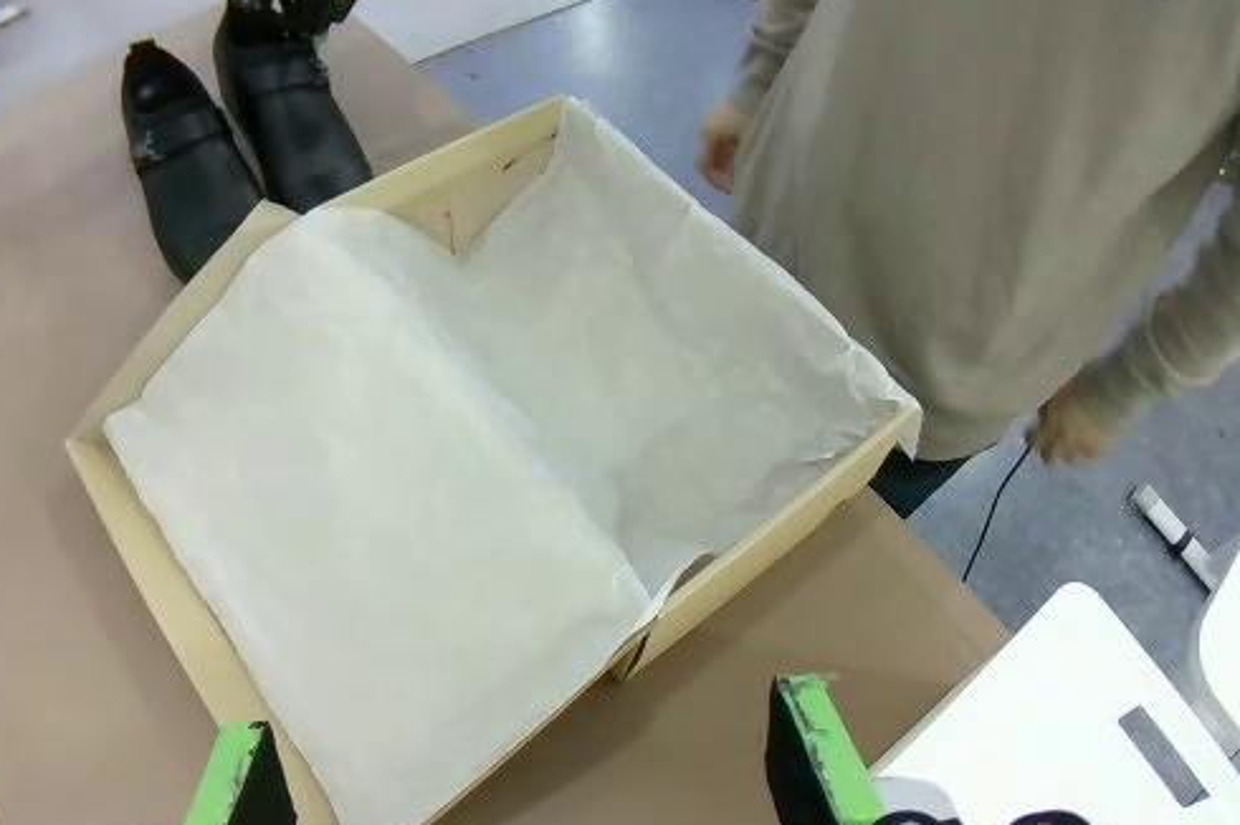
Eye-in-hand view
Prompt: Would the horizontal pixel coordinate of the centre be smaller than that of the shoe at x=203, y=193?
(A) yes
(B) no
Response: B

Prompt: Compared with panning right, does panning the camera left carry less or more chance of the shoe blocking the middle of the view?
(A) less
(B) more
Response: B

